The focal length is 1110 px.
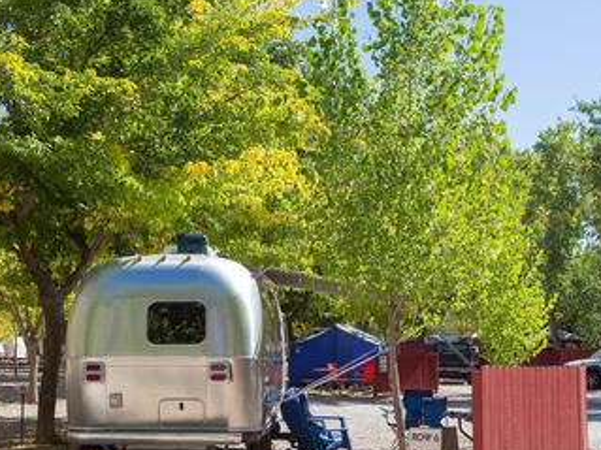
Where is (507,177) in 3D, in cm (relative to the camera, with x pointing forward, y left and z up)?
(1082, -202, 46)

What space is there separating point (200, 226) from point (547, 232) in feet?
107

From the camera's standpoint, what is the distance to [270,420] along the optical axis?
1306 cm

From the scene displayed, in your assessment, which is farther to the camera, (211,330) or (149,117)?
(149,117)

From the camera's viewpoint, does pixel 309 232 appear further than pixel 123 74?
No

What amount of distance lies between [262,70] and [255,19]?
1017 millimetres

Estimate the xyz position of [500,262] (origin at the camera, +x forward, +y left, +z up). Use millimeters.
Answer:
(11420, -2045, -385)

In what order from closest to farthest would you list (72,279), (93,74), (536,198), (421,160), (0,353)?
(421,160) → (93,74) → (72,279) → (536,198) → (0,353)

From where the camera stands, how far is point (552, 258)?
46643 millimetres

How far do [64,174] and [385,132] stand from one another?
14.5 ft

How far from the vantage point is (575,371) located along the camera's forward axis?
11.8 meters

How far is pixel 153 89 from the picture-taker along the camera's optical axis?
46.0ft

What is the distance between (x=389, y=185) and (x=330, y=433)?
4.25m

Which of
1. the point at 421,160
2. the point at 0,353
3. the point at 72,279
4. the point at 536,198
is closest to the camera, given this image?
the point at 421,160

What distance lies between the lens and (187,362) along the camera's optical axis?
11.8m

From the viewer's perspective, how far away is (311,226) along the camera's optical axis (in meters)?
11.3

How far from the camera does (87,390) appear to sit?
472 inches

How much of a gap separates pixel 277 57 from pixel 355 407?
30.6 feet

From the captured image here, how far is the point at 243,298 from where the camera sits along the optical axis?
11.9 m

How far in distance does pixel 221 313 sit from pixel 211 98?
4.39m

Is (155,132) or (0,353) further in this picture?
(0,353)

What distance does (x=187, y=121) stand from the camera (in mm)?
14680

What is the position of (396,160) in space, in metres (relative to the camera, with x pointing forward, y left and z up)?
(10.49, -0.91, 0.61)
